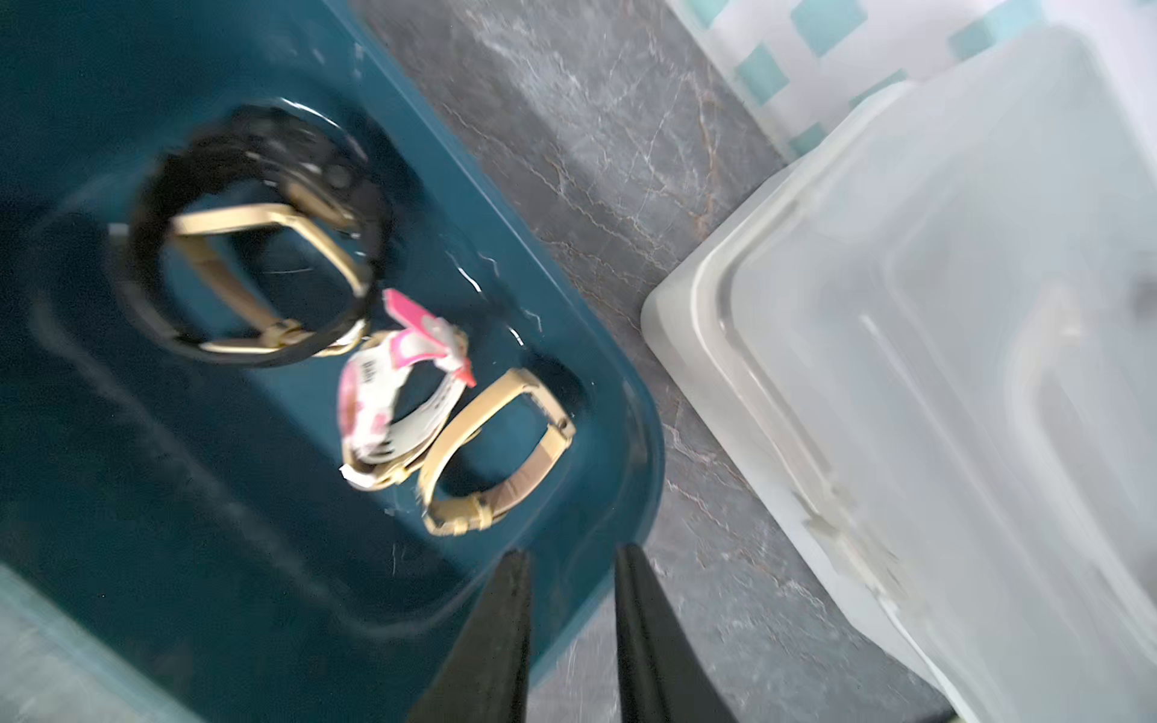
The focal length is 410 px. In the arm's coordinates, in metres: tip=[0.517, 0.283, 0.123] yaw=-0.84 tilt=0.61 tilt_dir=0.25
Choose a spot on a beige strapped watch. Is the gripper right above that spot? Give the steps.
Beige strapped watch: at (455, 516)
Where the gripper would land: (506, 481)
Error right in the picture ~ -0.023 m
Error up in the picture ~ -0.011 m
Picture right, in the arm's axes = (cos(yaw), sin(yaw)) = (cos(-0.84), sin(-0.84)) = (0.667, -0.745)
Picture up, in the arm's axes = (-sin(yaw), cos(yaw)) = (0.745, 0.667)
Move = error right * picture right + error up * picture up = -0.023 * (0.667, -0.745) + (-0.011) * (0.745, 0.667) = (-0.024, 0.010) m
Target = tip + move = (0.517, 0.283) + (-0.024, 0.010) = (0.493, 0.293) m
Distance to move = sqrt((-0.024)**2 + 0.010**2) = 0.026 m
Lined up (within 0.02 m)? 0.026 >= 0.02, so no
